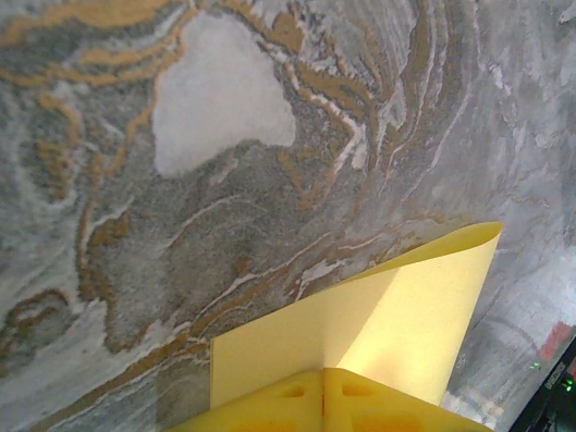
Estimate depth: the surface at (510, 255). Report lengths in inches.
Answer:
Around 6.2 in.
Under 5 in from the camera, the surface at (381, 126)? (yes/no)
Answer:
yes
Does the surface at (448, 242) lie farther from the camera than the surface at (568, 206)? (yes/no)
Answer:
no
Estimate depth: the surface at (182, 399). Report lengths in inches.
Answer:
2.6 in, roughly.
